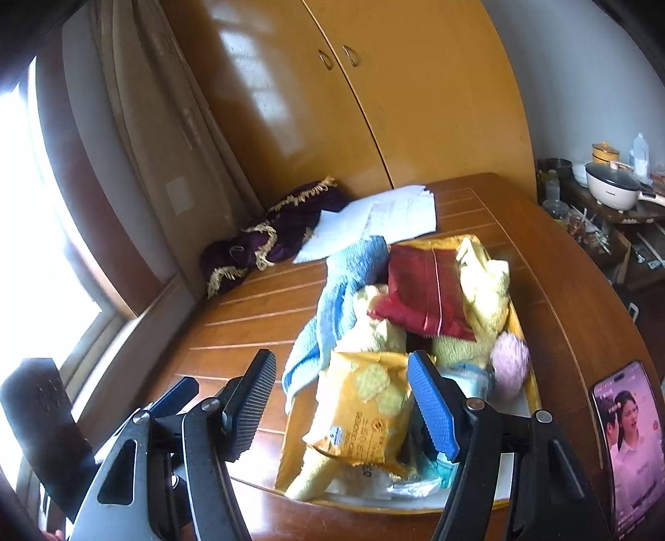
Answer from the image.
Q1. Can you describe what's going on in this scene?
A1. A two-jawed gripper is reaching toward a tray filled with towels and packets on a brown wooden surface. A bright window and a curtain are on the left, with shiny yellowish-brown cabinet doors behind. Cookware and a clear bottle sit in the background on the right.

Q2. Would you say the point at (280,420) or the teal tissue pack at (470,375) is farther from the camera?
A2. the point at (280,420)

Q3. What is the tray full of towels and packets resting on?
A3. It is resting on a brown wooden surface with lines running across it.

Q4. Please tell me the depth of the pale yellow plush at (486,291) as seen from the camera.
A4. 193 mm

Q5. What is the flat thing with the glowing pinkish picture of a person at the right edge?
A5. It looks like a smartphone with its screen on.

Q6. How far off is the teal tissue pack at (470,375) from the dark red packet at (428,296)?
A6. 84 mm

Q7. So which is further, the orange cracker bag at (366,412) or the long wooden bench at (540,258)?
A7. the long wooden bench

